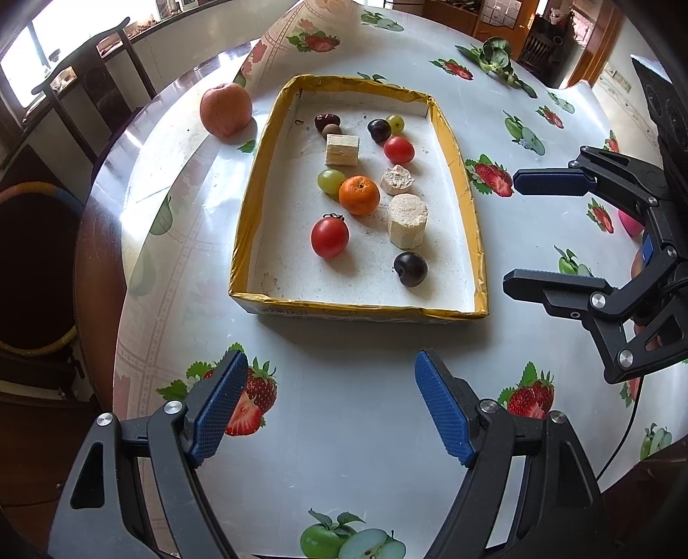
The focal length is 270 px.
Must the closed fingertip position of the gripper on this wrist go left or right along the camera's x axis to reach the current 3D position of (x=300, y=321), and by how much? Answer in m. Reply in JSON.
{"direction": "left", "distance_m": 0.023}

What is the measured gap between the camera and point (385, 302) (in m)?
0.203

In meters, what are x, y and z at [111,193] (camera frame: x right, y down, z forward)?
(-0.351, -0.141, 0.296)

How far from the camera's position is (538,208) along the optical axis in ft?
0.830

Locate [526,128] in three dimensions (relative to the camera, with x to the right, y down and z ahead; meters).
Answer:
(0.342, -0.267, 0.308)

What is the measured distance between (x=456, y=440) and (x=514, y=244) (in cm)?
24.1

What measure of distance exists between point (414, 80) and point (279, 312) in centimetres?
39.7

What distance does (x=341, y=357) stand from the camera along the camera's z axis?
19.4 centimetres

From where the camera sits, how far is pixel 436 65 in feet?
1.052

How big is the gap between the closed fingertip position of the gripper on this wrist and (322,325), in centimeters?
7.2

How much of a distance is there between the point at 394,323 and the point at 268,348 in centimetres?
10.0

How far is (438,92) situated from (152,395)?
0.507m

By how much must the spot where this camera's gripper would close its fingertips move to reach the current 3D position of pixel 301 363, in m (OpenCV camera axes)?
(-0.022, 0.027, 0.062)

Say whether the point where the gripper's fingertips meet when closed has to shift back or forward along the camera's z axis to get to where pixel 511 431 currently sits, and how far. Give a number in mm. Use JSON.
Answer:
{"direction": "back", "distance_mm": 74}

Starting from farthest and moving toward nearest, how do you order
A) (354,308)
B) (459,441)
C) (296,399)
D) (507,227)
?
(507,227) > (296,399) > (354,308) > (459,441)

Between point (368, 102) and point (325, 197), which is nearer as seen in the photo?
point (325, 197)

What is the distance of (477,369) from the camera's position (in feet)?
0.596

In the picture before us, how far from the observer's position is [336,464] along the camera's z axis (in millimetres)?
166

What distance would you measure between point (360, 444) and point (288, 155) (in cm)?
28.1

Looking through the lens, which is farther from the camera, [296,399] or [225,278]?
[225,278]

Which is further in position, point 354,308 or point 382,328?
point 382,328

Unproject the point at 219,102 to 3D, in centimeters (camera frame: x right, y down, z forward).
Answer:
(-13.0, -20.8, 23.6)

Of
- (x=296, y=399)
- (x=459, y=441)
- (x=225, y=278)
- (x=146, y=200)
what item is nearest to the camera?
(x=459, y=441)

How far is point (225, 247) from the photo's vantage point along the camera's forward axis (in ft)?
0.744

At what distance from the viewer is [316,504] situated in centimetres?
15.4

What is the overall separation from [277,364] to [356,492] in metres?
0.123

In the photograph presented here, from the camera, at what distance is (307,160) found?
0.258 meters
